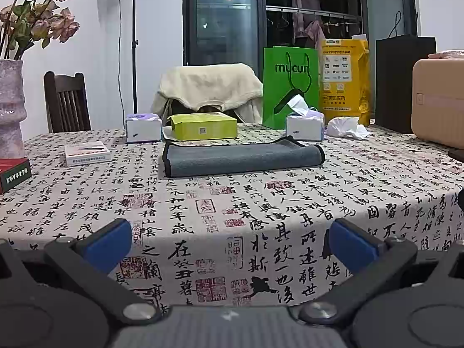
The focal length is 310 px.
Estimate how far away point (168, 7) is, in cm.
219.1
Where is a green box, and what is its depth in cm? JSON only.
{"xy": [289, 69], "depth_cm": 97.9}
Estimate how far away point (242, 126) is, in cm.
106.6
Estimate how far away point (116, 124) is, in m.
2.06
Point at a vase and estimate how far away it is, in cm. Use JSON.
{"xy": [1, 112], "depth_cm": 55.3}
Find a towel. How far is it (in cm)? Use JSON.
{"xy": [234, 88], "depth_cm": 181.6}
